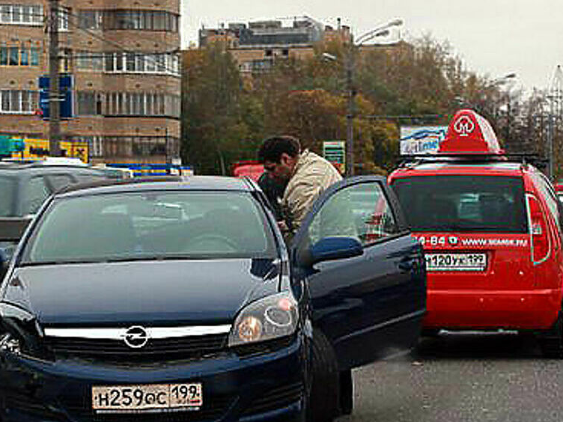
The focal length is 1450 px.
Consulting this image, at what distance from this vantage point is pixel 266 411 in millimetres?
6934

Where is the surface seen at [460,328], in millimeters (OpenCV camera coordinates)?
(1535, 1003, 12372)

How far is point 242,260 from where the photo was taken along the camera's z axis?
7727 mm

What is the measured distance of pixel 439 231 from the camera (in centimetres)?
1233

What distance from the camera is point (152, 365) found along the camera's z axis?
22.3 ft

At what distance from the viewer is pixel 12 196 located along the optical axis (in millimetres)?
15451

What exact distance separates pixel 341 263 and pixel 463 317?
386 cm

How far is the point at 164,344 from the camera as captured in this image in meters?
6.81

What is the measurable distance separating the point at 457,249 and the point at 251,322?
5.53 meters

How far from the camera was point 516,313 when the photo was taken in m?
12.1

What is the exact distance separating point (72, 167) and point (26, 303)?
33.4 ft

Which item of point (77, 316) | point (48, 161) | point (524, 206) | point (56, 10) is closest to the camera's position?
point (77, 316)

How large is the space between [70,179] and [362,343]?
27.8 feet

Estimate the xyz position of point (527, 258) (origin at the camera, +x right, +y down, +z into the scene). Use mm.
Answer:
(2063, 399, 12121)

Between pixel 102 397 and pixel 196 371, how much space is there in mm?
450

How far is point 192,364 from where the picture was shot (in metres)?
6.80

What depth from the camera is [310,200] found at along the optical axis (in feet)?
31.7

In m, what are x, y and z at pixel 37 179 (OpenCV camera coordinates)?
(-2.68, -0.35, 15.86)

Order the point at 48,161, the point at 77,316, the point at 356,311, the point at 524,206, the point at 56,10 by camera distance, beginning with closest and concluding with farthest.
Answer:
1. the point at 77,316
2. the point at 356,311
3. the point at 524,206
4. the point at 48,161
5. the point at 56,10

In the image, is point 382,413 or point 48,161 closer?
point 382,413

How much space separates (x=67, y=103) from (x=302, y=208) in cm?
3067

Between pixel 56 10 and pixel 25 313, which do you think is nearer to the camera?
pixel 25 313

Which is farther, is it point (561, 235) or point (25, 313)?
point (561, 235)
